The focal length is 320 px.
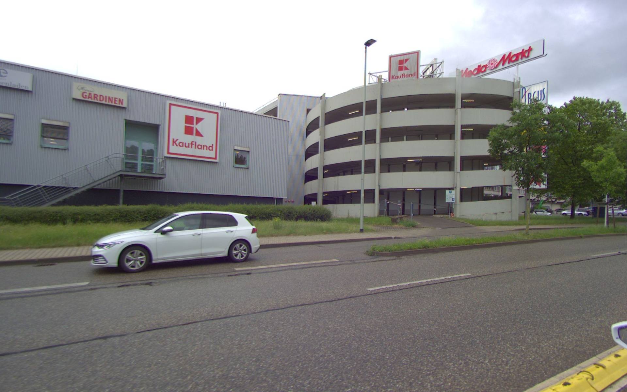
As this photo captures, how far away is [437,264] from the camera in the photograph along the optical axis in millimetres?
8419

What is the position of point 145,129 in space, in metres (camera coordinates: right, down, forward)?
(-12.89, -5.02, 24.33)

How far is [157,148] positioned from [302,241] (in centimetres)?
1583

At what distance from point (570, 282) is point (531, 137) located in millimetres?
10815

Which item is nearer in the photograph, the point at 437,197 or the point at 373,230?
the point at 373,230

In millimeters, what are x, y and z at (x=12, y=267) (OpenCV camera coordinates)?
(-7742, 1688, 8200)

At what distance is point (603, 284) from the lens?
613 cm

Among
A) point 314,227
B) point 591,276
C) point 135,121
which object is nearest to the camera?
point 591,276

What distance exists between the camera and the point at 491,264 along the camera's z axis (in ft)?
27.4

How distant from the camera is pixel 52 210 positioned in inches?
552

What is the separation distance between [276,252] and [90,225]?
832cm

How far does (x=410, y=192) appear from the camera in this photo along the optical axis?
34856 mm

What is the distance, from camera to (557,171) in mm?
36682

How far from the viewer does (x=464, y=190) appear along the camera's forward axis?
35827mm

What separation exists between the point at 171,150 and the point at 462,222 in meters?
22.5

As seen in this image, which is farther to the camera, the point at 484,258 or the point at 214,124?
the point at 214,124

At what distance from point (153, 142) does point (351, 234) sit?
57.5ft

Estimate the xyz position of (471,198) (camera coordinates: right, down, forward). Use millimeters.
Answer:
(17615, -40, 36529)

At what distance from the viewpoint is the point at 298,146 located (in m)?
43.2

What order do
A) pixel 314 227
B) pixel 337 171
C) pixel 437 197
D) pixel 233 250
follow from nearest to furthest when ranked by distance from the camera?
pixel 233 250 → pixel 314 227 → pixel 437 197 → pixel 337 171

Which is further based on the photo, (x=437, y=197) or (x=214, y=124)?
(x=437, y=197)

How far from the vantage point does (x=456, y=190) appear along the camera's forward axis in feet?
98.2

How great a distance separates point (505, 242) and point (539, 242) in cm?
172
